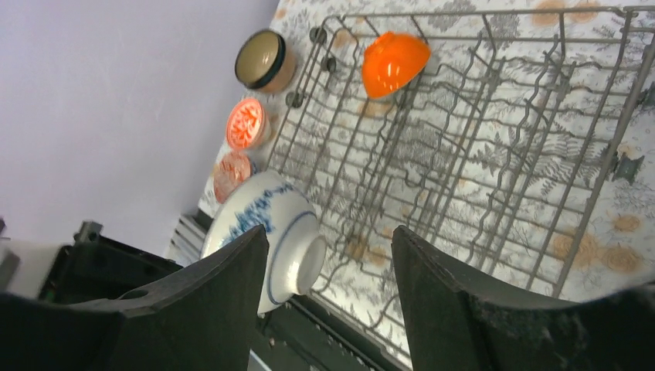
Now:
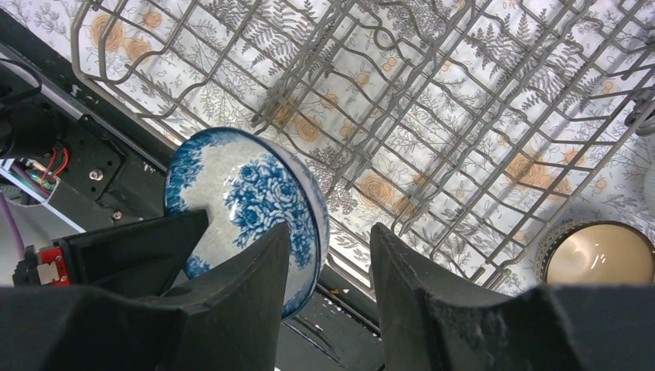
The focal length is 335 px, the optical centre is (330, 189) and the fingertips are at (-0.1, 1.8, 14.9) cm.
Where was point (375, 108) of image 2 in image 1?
[417, 229]
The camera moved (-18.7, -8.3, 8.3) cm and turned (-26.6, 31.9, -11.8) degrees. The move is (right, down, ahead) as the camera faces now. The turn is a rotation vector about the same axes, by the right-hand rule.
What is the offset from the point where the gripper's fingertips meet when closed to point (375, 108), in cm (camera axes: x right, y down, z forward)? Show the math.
Same point in image 1: (417, 229)
Lens distortion: small
Corrected for the turn = (417, 229) rotated by (26.6, -31.9, 11.8) degrees = (229, 62)
Shift in x = 229 - 375 = -146 px
Pixels from centre = 229 - 330 = -101 px
Depth = (focal length * move right - pixels from centre * move ahead) / shift = (335 * (-18.7) - (-101) * 8.3) / (-146) = (-6264.5 - (-838.3)) / (-146) = -5426.2 / (-146) = 37.2 cm
Right of the camera = (x - centre x) * depth / focal length = (375 - 330) * 37.2 / 335 = 5.0 cm
Down from the camera = (y - centre y) * depth / focal length = (108 - 189) * 37.2 / 335 = -9.0 cm
From the fingertips = (right, down, depth) - fingertips = (5.0, -9.0, 37.2) - (-0.1, 1.8, 14.9) = (5.1, -10.8, 22.3) cm
Is that point where the fingertips would close? no
